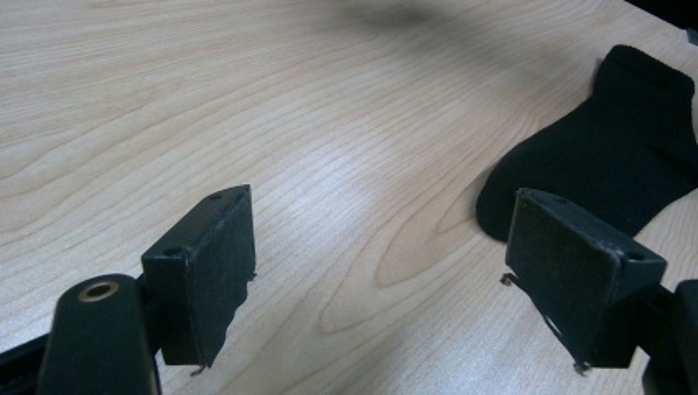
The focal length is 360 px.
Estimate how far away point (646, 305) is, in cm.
6.4
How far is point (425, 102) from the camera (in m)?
0.216
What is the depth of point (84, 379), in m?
0.045
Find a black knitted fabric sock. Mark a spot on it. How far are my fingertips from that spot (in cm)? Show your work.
Where the fingertips would meet: pixel (379, 221), depth ≈ 11.4 cm
Black knitted fabric sock: pixel (611, 158), depth ≈ 21.4 cm
Ahead = object depth − fingertip depth = 21.4 − 11.4 = 10.0 cm
Right of the fingertips ≈ 14.8 cm
Down from the fingertips ≈ -3.1 cm
Distance = √(ahead² + right² + down²) = √(10.0² + 14.8² + (-3.1)²) = 18.1 cm
